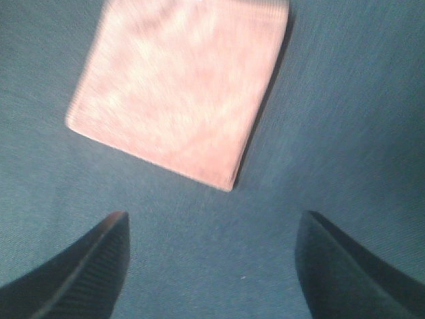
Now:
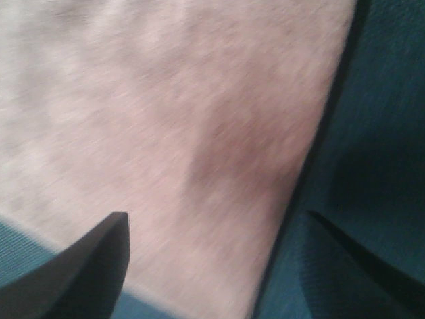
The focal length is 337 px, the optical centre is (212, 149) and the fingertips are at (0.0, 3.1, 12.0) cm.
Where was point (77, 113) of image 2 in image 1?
[146, 73]
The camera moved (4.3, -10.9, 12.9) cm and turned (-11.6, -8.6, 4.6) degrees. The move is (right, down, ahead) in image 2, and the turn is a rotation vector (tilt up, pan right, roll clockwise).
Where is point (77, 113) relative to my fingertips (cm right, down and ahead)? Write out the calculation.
In image 1: (146, 73)
Lens distortion: small
Corrected for the turn = (146, 73) rotated by (11.6, 8.6, -4.6) degrees = (186, 3)
Shift in y = 3 - 113 = -110 px
Pixels from centre = 3 - 149 = -146 px
Depth = (focal length * move down - pixels from centre * move ahead) / shift = (337 * (-10.9) - (-146) * 12.9) / (-110) = (-3673.3 - (-1883.4)) / (-110) = -1789.9 / (-110) = 16.3 cm
Right of the camera = (x - centre x) * depth / focal length = (77 - 212) * 16.3 / 337 = -6.5 cm
Down from the camera = (y - centre y) * depth / focal length = (113 - 149) * 16.3 / 337 = -1.7 cm
From the fingertips = (right, down, depth) - fingertips = (-6.5, -1.7, 16.3) - (0.0, 3.1, 12.0) = (-6.5, -4.8, 4.3) cm
Between the fingers? no
